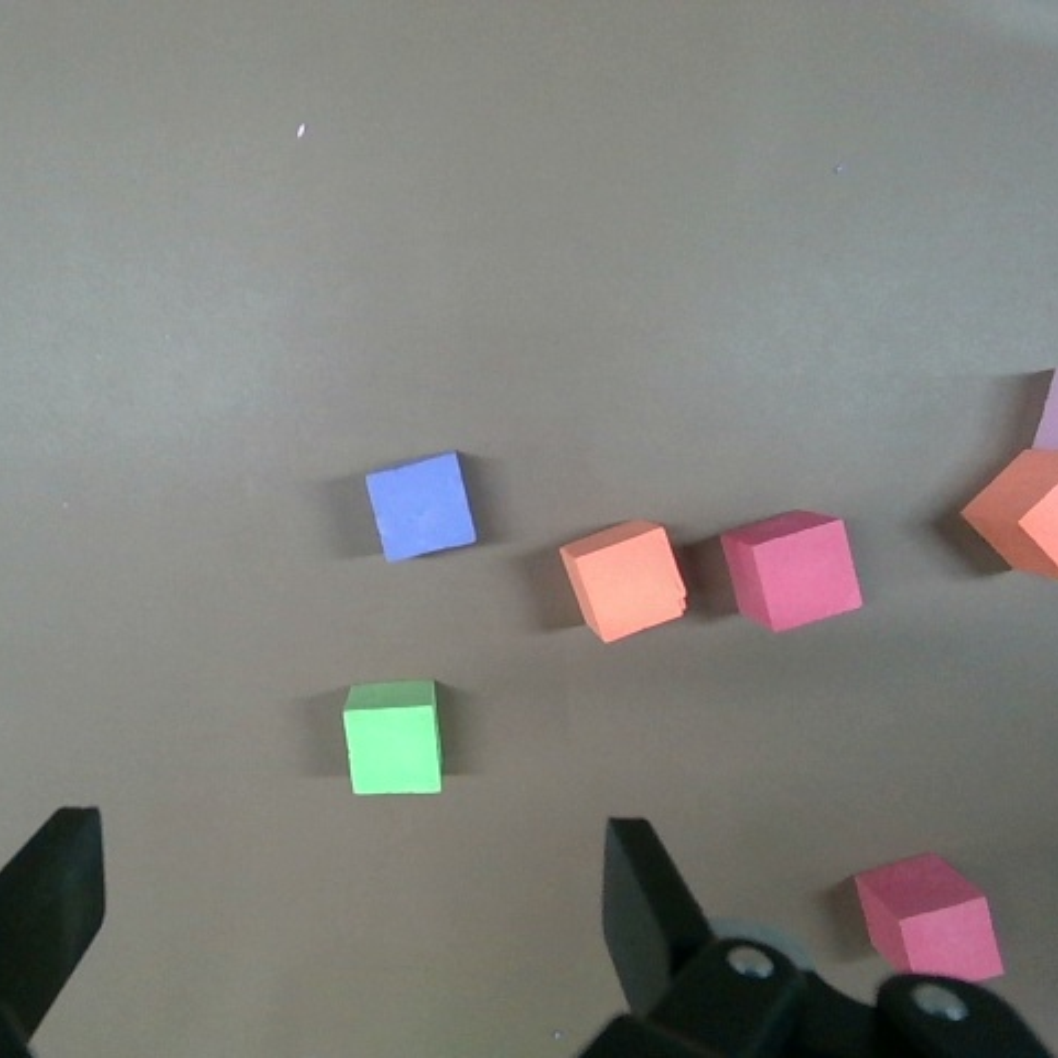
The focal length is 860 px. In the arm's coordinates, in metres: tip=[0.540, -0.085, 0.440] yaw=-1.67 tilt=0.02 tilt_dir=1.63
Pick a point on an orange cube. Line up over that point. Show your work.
Orange cube: at (624, 574)
Going straight down, the gripper lands at: (409, 568)
Gap right in the image ≈ 0.139 m
Gap up in the image ≈ 0.002 m
Image right, in the arm's axes = (cos(yaw), sin(yaw)) = (cos(-1.67), sin(-1.67)) = (-0.099, -0.995)
Image up, in the arm's axes = (-sin(yaw), cos(yaw)) = (0.995, -0.099)
Move = gap right * image right + gap up * image up = 0.139 * (-0.099, -0.995) + 0.002 * (0.995, -0.099) = (-0.012, -0.139) m
Goal = tip + move = (0.540, -0.085) + (-0.012, -0.139) = (0.528, -0.224) m
Distance to move = sqrt((-0.012)^2 + (-0.139)^2) = 0.140 m
Lined up to begin with (within 0.02 m)? 0.140 >= 0.02, so no
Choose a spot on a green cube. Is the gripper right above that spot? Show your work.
Green cube: at (389, 717)
Going straight down, the gripper lands at: (409, 568)
Gap right in the image ≈ -0.014 m
Gap up in the image ≈ -0.093 m
Image right, in the arm's axes = (cos(yaw), sin(yaw)) = (cos(-1.67), sin(-1.67)) = (-0.099, -0.995)
Image up, in the arm's axes = (-sin(yaw), cos(yaw)) = (0.995, -0.099)
Move = gap right * image right + gap up * image up = -0.014 * (-0.099, -0.995) + (-0.093) * (0.995, -0.099) = (-0.091, 0.023) m
Goal = tip + move = (0.540, -0.085) + (-0.091, 0.023) = (0.449, -0.062) m
Distance to move = sqrt((-0.091)^2 + 0.023^2) = 0.094 m
Lined up (within 0.02 m)? 0.094 >= 0.02, so no
